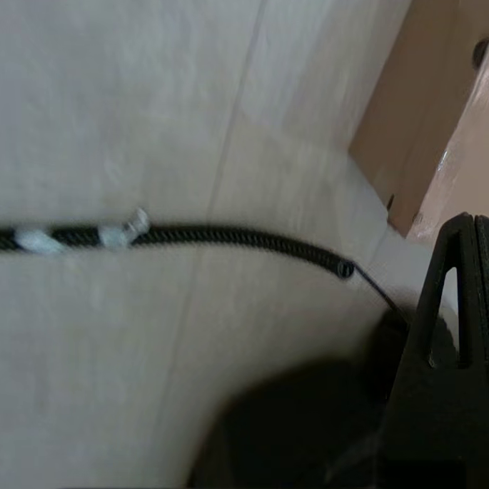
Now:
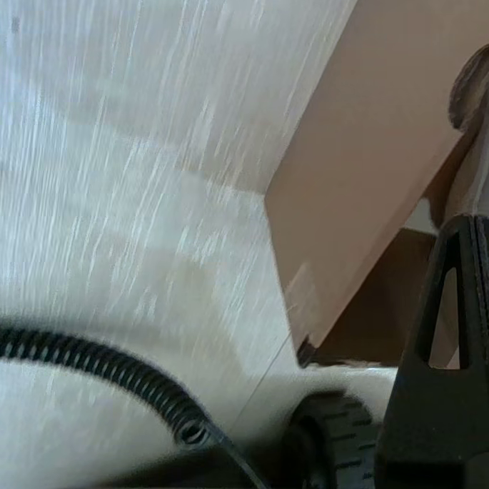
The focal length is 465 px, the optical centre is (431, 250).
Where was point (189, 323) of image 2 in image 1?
[315, 233]
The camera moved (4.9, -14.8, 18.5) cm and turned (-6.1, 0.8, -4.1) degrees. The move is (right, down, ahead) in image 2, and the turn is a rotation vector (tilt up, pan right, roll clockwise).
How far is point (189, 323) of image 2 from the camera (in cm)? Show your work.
Same point in image 1: (315, 233)
Lens distortion: small
With the camera's turn undone = (315, 233) rotated by (6.1, -0.8, 4.1) degrees = (310, 174)
Disparity in y = 174 - 323 = -149 px
Pixels from centre = 174 - 250 = -76 px
Depth = (focal length * move down - pixels from centre * move ahead) / disparity = (465 * (-14.8) - (-76) * 18.5) / (-149) = (-6882 - (-1406)) / (-149) = -5476 / (-149) = 36.8 cm
